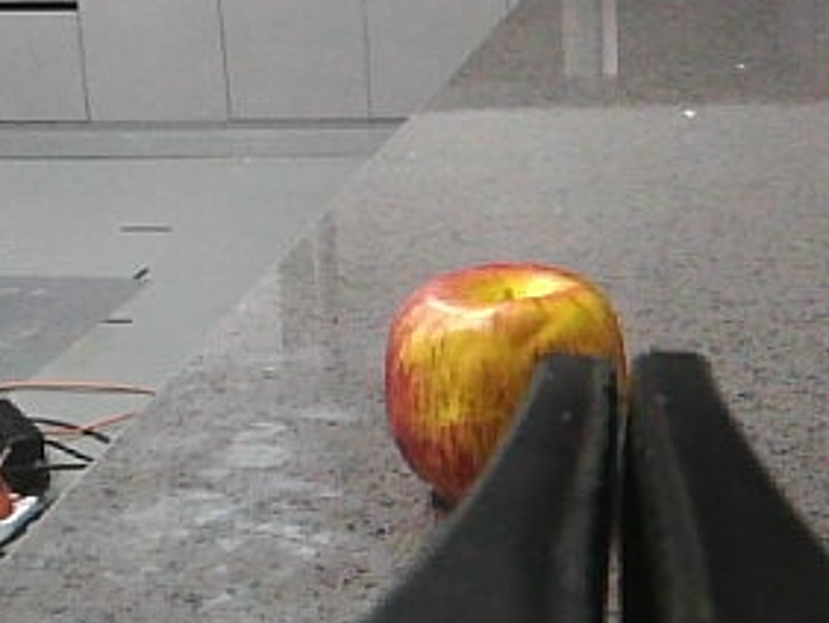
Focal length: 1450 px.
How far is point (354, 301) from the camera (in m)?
0.610
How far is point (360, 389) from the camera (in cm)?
51.9
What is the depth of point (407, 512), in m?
0.432
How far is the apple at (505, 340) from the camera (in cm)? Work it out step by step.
True size ≈ 7.1 cm
Opposite edges: (392, 432), (582, 279)
Size in pixels = √((582 - 392)² + (432 - 279)²) = 244 px
Distance = focal length · true size / size in pixels = 1450 · 7.1 / 244 = 42.2 cm
